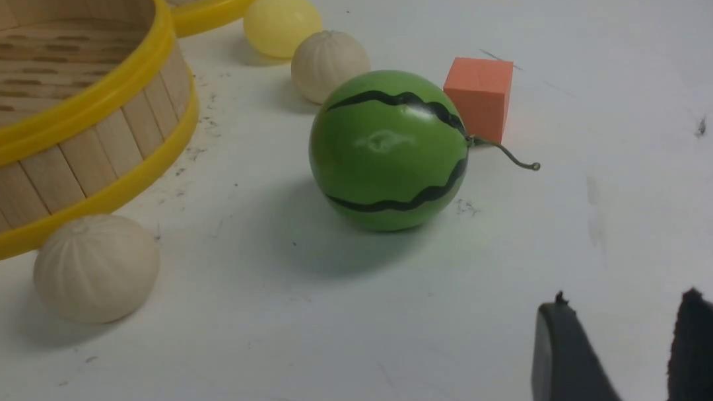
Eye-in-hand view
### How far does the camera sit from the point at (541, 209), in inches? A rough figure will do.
about 12 inches

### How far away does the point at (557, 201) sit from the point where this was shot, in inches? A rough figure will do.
about 12 inches

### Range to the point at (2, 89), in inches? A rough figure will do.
about 15 inches

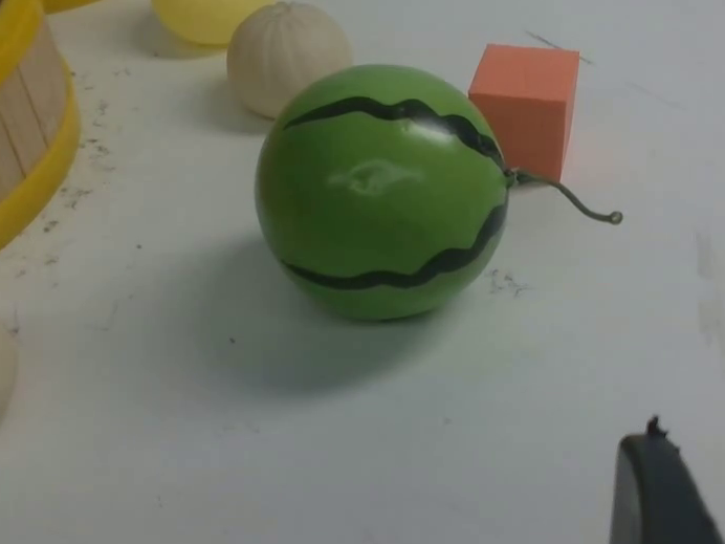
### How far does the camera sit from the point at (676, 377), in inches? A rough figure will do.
about 11 inches

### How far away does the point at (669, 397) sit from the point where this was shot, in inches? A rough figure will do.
about 10 inches

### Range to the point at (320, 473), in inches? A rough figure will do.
about 10 inches

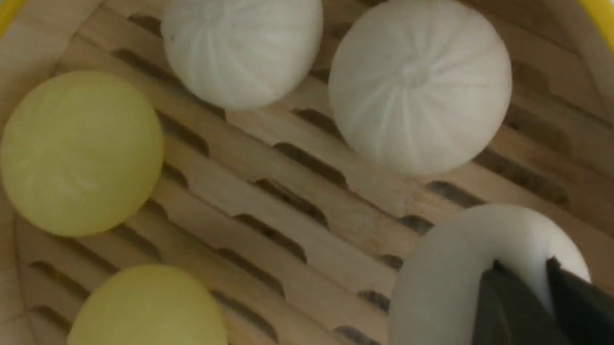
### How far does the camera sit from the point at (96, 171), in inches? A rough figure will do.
about 7 inches

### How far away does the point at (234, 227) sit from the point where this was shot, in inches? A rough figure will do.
about 8 inches

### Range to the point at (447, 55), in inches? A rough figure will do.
about 6 inches

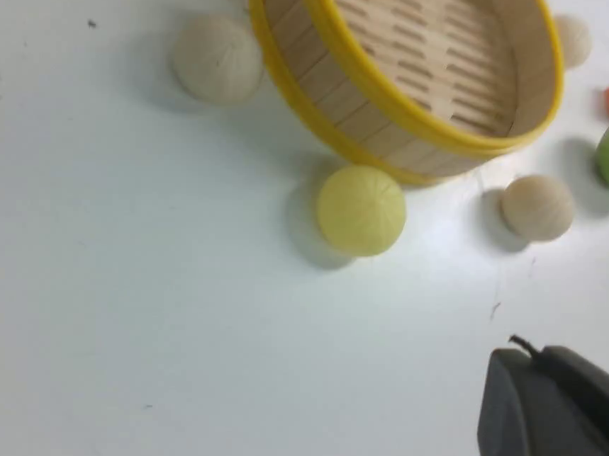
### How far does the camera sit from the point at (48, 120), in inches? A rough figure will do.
about 12 inches

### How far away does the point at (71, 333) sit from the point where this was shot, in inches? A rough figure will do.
about 11 inches

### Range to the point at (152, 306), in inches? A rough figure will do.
about 12 inches

